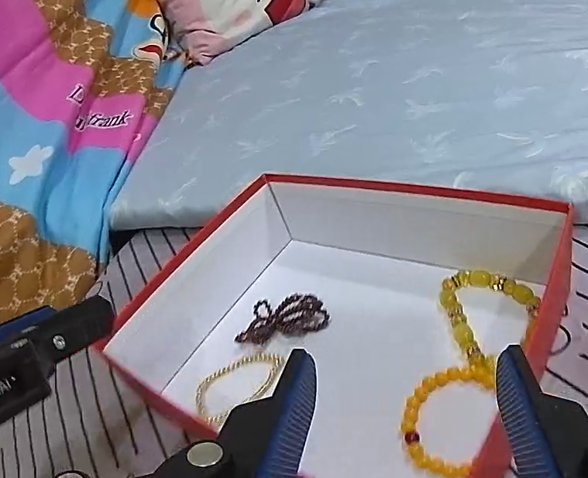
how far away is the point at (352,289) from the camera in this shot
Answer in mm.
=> About 327 millimeters.
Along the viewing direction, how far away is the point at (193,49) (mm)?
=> About 865 millimeters.
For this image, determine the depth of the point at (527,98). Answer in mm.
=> About 390 millimeters.
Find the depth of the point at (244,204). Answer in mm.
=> About 357 millimeters.
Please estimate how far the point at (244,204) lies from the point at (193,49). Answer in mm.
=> About 631 millimeters.
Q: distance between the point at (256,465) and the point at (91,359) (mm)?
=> About 338 millimeters.
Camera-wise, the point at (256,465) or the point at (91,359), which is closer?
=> The point at (256,465).
